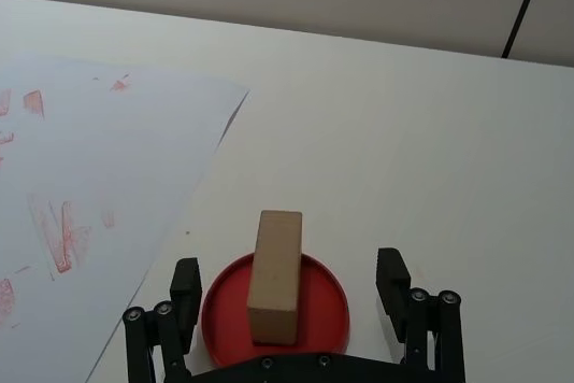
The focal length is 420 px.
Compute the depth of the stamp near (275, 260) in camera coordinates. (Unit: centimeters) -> Around 16.4 cm.
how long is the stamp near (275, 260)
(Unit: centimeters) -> Around 5.3 cm.
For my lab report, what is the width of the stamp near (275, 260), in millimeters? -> Around 18 mm.
